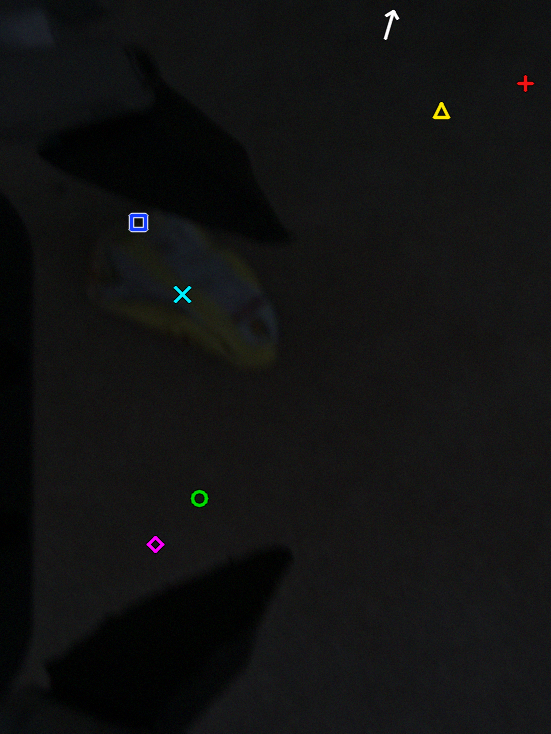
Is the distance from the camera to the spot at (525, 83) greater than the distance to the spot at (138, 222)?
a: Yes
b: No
a: Yes
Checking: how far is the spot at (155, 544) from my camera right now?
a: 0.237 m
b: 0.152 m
a: 0.237 m
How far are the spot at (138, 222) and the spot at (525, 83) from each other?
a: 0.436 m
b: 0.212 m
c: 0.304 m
b: 0.212 m
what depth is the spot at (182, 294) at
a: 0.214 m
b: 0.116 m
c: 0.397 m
a: 0.214 m
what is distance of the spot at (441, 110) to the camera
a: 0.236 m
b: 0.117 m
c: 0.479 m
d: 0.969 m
a: 0.236 m
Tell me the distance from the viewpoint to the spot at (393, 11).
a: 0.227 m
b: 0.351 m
a: 0.227 m
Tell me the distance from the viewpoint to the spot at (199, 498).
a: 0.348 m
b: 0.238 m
b: 0.238 m
